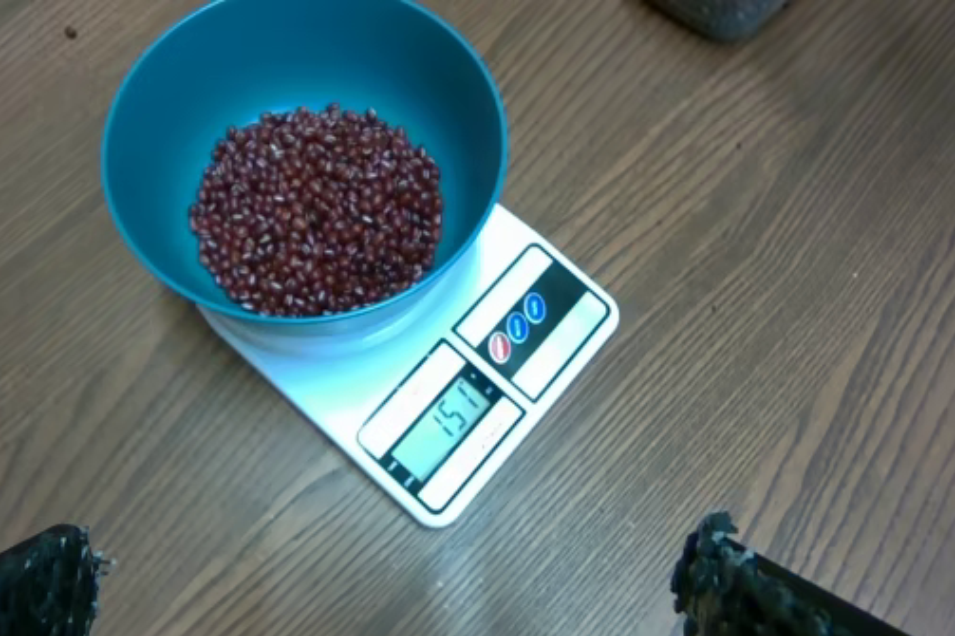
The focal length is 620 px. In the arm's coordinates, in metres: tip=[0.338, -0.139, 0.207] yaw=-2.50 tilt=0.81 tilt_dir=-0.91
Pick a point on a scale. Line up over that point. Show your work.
Scale: at (428, 388)
Where the gripper would land: (405, 565)
Offset right in the picture ≈ 0.011 m
Offset up in the picture ≈ 0.083 m
Picture right, in the arm's axes = (cos(yaw), sin(yaw)) = (cos(-2.50), sin(-2.50)) = (-0.801, -0.598)
Picture up, in the arm's axes = (-sin(yaw), cos(yaw)) = (0.598, -0.801)
Move = offset right × picture right + offset up × picture up = 0.011 × (-0.801, -0.598) + 0.083 × (0.598, -0.801) = (0.041, -0.073) m
New position = tip + move = (0.338, -0.139) + (0.041, -0.073) = (0.379, -0.212) m
Distance to move = √(0.041² + (-0.073)²) = 0.084 m
Lined up already (within 0.02 m)? 0.084 ≥ 0.02, so no
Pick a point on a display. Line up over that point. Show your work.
Display: at (450, 418)
Where the gripper would land: (405, 565)
Offset right in the picture ≈ 0.022 m
Offset up in the picture ≈ 0.068 m
Picture right, in the arm's axes = (cos(yaw), sin(yaw)) = (cos(-2.50), sin(-2.50)) = (-0.801, -0.598)
Picture up, in the arm's axes = (-sin(yaw), cos(yaw)) = (0.598, -0.801)
Move = offset right × picture right + offset up × picture up = 0.022 × (-0.801, -0.598) + 0.068 × (0.598, -0.801) = (0.023, -0.068) m
New position = tip + move = (0.338, -0.139) + (0.023, -0.068) = (0.361, -0.207) m
Distance to move = √(0.023² + (-0.068)²) = 0.072 m
Lined up already (within 0.02 m)? 0.072 ≥ 0.02, so no
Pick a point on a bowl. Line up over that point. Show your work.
Bowl: at (261, 56)
Where the gripper would land: (405, 565)
Offset right in the picture ≈ -0.071 m
Offset up in the picture ≈ 0.233 m
Picture right, in the arm's axes = (cos(yaw), sin(yaw)) = (cos(-2.50), sin(-2.50)) = (-0.801, -0.598)
Picture up, in the arm's axes = (-sin(yaw), cos(yaw)) = (0.598, -0.801)
Move = offset right × picture right + offset up × picture up = -0.071 × (-0.801, -0.598) + 0.233 × (0.598, -0.801) = (0.196, -0.144) m
New position = tip + move = (0.338, -0.139) + (0.196, -0.144) = (0.534, -0.283) m
Distance to move = √(0.196² + (-0.144)²) = 0.243 m
Lined up already (within 0.02 m)? 0.243 ≥ 0.02, so no
